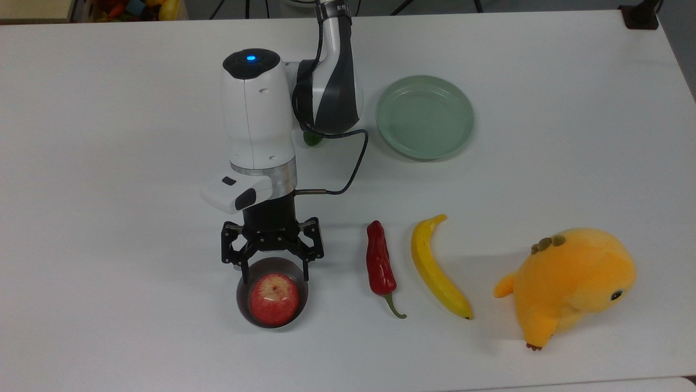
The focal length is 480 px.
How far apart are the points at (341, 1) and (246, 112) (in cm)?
21.0
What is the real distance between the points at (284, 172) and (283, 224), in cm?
8.3
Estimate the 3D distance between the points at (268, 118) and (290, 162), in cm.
7.4
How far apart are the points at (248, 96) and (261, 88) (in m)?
0.02
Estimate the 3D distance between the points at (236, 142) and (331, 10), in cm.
22.1
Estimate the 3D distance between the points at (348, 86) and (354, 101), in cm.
2.2
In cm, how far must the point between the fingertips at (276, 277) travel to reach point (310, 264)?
6.2
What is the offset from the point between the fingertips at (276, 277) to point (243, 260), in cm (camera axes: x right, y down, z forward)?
-4.3, -3.2, -3.8
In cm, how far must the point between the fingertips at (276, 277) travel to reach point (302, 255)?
6.8
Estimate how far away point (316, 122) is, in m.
0.67
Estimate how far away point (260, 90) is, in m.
0.57
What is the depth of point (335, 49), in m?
0.65
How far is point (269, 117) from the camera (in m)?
0.58
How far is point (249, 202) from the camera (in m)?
0.62
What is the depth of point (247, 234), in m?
0.70
